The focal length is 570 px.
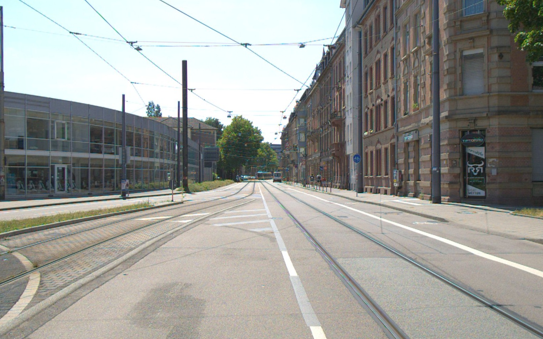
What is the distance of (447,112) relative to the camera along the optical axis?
1102 inches

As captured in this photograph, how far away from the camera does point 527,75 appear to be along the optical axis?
26316mm

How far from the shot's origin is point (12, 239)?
13.9 m

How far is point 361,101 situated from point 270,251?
134ft

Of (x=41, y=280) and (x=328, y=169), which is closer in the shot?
(x=41, y=280)

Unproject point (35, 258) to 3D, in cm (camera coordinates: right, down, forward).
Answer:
(-441, 159, 1083)

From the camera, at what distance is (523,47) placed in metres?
19.4

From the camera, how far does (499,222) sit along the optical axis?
711 inches

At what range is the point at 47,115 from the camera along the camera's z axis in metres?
44.5

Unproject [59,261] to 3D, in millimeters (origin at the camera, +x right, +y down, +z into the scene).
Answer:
(-3849, 1603, 10508)

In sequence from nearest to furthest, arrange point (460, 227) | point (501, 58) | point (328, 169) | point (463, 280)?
point (463, 280) → point (460, 227) → point (501, 58) → point (328, 169)

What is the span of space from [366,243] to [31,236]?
8416 millimetres

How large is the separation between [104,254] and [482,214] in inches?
585

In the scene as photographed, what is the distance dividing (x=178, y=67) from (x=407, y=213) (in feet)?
131

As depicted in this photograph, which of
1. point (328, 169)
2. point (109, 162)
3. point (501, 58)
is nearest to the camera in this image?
point (501, 58)

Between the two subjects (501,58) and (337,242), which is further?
(501,58)

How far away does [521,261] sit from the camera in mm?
10364

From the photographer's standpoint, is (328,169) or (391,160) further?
(328,169)

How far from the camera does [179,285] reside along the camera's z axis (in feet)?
26.5

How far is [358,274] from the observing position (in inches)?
355

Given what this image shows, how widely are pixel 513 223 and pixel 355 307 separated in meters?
12.8

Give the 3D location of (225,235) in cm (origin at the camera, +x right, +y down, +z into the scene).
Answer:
(-117, 159, 1458)

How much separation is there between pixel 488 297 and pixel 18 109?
40.2 metres
